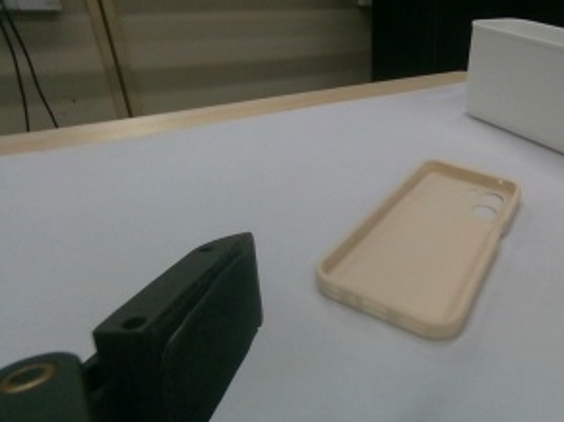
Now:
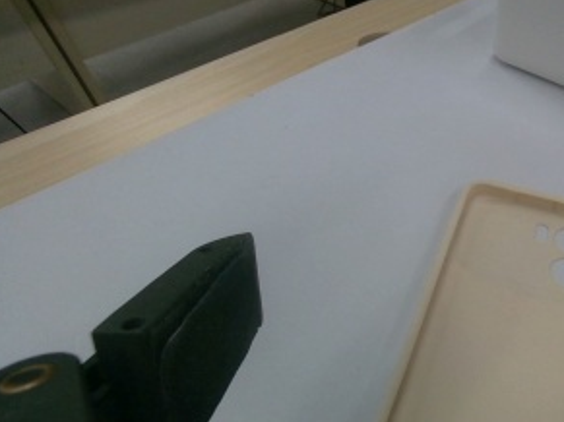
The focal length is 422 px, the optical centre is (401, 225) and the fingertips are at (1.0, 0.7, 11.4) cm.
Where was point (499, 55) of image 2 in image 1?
[468, 111]
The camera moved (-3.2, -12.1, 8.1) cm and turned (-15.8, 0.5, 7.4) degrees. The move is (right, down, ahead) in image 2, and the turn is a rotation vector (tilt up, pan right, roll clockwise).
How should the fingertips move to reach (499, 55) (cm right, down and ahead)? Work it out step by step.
Same point in image 1: (468, 111)
Lens distortion: small
Without the rotation = (468, 111) rotated by (15.8, -0.5, -7.4) degrees = (447, -36)
Parallax in y = -36 - 55 = -91 px
Pixels from centre = -36 - 225 = -261 px
Depth = (focal length * move down - pixels from centre * move ahead) / parallax = (422 * (-12.1) - (-261) * 8.1) / (-91) = (-5106.2 - (-2114.1)) / (-91) = -2992.1 / (-91) = 32.9 cm
Right of the camera = (x - centre x) * depth / focal length = (499 - 401) * 32.9 / 422 = 7.6 cm
Down from the camera = (y - centre y) * depth / focal length = (55 - 225) * 32.9 / 422 = -13.3 cm
Offset = (right, down, depth) - fingertips = (7.6, -13.3, 32.9) - (1.0, 0.7, 11.4) = (6.6, -14.0, 21.5) cm
Would the fingertips close on that exact spot? no
